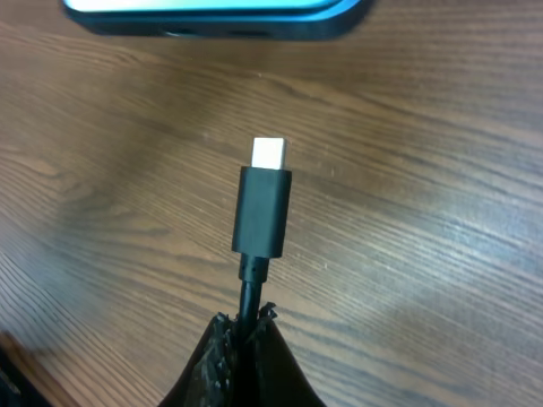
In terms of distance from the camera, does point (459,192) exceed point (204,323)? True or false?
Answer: false
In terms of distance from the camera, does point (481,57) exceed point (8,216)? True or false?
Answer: false
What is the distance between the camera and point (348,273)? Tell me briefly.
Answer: Its depth is about 0.262 metres.
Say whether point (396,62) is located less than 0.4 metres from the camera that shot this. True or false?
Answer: true
